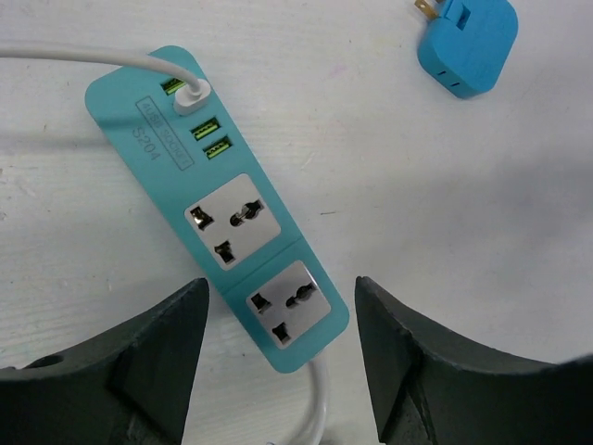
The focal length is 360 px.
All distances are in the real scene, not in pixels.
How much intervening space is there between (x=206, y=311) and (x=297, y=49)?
14.8 centimetres

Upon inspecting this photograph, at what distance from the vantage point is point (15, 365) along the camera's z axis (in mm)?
162

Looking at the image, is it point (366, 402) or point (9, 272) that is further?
point (366, 402)

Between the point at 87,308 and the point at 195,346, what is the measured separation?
76 mm

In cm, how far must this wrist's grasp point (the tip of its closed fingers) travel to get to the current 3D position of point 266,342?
4.2

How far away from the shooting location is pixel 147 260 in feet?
0.588

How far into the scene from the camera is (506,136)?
0.859ft

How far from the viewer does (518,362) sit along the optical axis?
0.067 meters

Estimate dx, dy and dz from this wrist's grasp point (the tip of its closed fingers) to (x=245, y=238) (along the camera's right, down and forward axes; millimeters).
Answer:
(-18, -18, 18)

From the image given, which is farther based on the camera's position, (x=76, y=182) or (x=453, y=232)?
(x=453, y=232)

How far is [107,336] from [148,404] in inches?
0.78

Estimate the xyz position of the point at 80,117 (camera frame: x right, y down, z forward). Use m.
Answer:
(-0.103, -0.050, 0.165)

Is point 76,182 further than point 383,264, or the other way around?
point 383,264

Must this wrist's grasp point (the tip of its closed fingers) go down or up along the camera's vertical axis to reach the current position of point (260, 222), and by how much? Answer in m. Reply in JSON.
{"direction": "up", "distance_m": 0.026}

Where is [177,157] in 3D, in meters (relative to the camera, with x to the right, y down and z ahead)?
(-0.053, -0.029, 0.153)

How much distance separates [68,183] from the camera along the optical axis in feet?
0.541

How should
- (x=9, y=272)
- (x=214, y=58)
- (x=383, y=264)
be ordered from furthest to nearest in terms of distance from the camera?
(x=383, y=264) > (x=214, y=58) > (x=9, y=272)

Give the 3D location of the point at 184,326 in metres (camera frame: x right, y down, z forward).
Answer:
(-0.038, 0.033, 0.117)

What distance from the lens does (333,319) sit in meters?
0.186

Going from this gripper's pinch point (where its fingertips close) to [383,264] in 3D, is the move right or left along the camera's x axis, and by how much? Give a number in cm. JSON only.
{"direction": "right", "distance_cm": 5.9}

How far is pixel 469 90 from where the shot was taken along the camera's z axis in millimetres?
231

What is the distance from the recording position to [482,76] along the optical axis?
0.229m

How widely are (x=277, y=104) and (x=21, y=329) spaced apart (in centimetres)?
16.5

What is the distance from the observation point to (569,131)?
0.287 meters

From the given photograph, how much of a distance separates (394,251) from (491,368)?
6.82 inches

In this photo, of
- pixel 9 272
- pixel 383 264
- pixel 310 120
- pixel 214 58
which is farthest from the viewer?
pixel 383 264

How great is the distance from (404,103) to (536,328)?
0.212 metres
